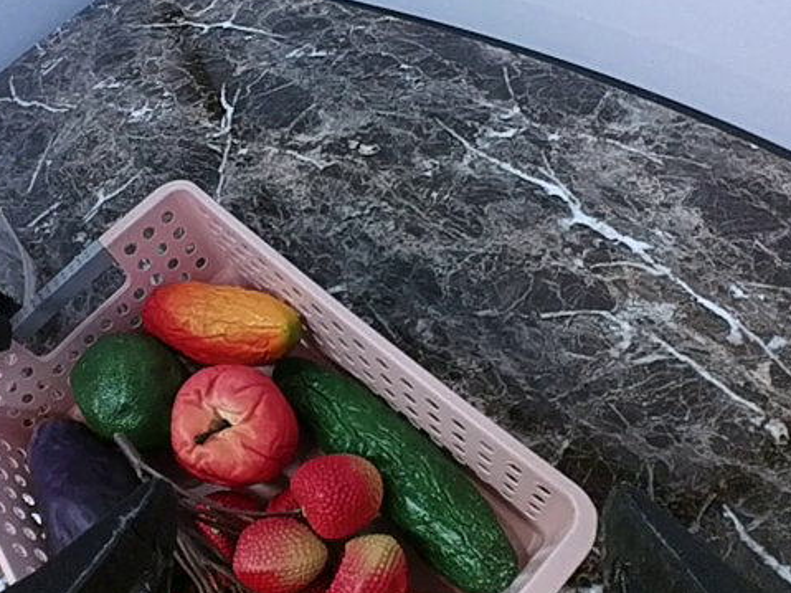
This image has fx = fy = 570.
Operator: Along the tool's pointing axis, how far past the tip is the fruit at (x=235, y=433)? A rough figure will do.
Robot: Still 12 cm.
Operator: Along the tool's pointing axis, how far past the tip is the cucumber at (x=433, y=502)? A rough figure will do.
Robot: Still 9 cm.
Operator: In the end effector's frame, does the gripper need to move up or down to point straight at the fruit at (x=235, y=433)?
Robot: In the gripper's own frame, pointing straight at the fruit at (x=235, y=433) requires the gripper to move down.
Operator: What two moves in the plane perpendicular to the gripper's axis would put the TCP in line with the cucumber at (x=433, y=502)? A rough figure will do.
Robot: Move the gripper 2 cm to the right and 12 cm down.
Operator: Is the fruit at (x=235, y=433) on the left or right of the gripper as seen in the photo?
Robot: Hmm, left.
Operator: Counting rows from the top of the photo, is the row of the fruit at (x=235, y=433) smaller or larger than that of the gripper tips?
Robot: The row number is smaller for the fruit at (x=235, y=433).
